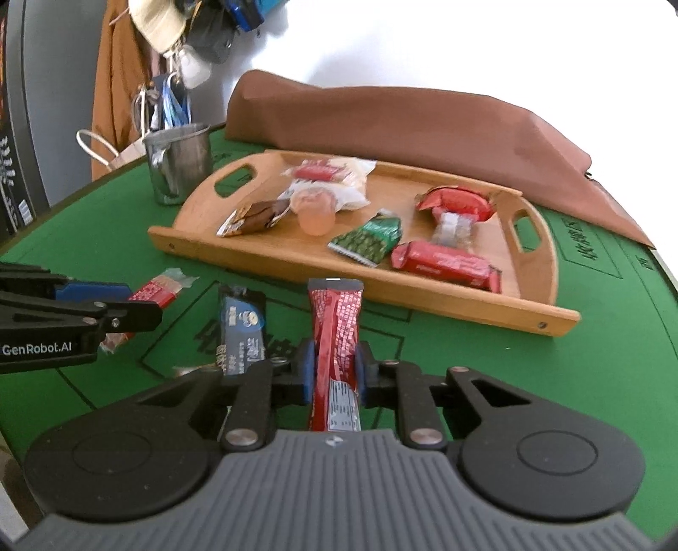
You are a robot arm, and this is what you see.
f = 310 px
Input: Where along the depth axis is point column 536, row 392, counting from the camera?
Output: 16.8 centimeters
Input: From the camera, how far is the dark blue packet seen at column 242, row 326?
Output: 19.4 centimeters
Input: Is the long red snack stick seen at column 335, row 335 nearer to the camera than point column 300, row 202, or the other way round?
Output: the long red snack stick seen at column 335, row 335
